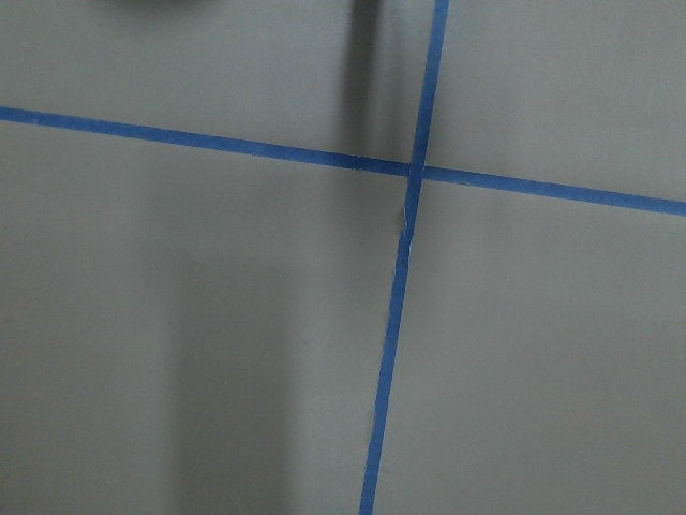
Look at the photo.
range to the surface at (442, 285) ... 37 centimetres
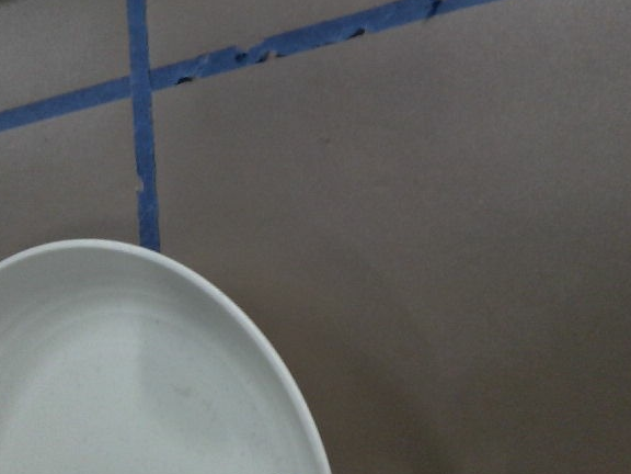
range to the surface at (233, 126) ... 20 centimetres
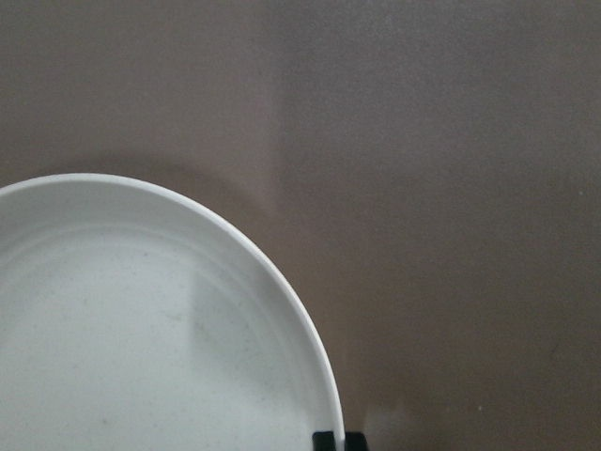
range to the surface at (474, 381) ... 17 centimetres
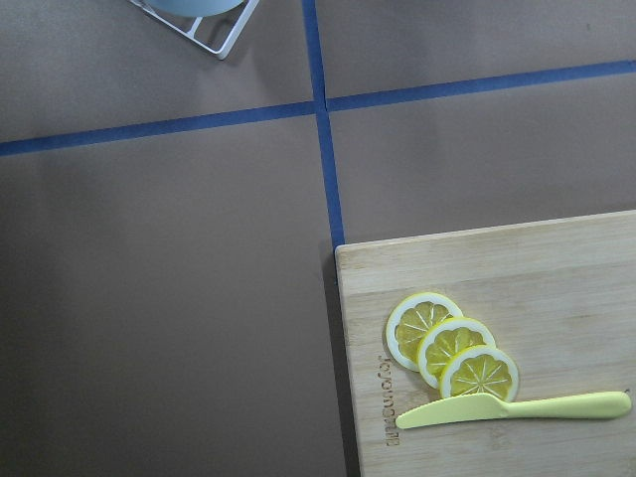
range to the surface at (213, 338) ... 36 centimetres
